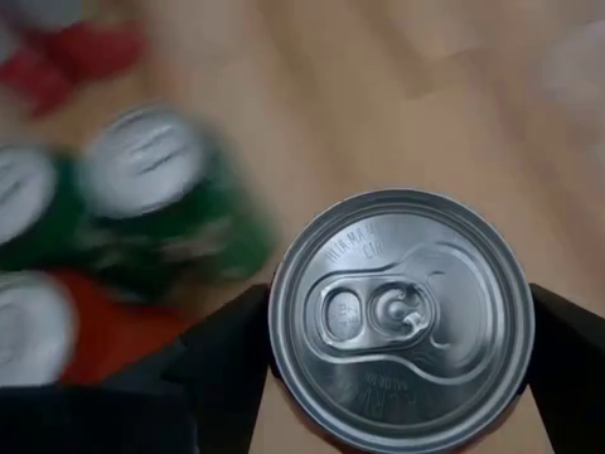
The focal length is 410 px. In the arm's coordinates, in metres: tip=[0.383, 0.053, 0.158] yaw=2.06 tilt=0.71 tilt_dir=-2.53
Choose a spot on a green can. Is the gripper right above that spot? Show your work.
Green can: at (20, 226)
Going straight down, the gripper lands at: (387, 299)
Gap right in the image ≈ -0.158 m
Gap up in the image ≈ 0.040 m
Image right, in the arm's axes = (cos(yaw), sin(yaw)) = (cos(2.06), sin(2.06)) = (-0.470, 0.883)
Image up, in the arm's axes = (-sin(yaw), cos(yaw)) = (-0.883, -0.470)
Move = gap right · image right + gap up · image up = -0.158 · (-0.470, 0.883) + 0.040 · (-0.883, -0.470) = (0.039, -0.158) m
Goal = tip + move = (0.383, 0.053) + (0.039, -0.158) = (0.422, -0.105) m
Length of the move = √(0.039² + (-0.158)²) = 0.163 m
Lined up (within 0.02 m)? 0.163 ≥ 0.02, so no
